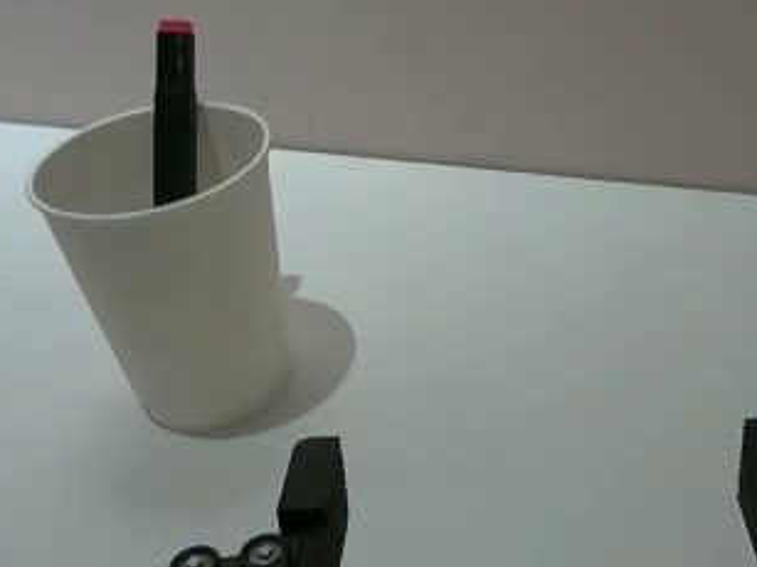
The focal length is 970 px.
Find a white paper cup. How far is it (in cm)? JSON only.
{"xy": [183, 289], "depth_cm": 35.3}
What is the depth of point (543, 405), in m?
0.405
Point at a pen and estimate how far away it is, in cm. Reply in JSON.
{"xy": [176, 38], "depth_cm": 39.3}
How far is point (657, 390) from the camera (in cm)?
41.1
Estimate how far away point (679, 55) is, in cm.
50.6
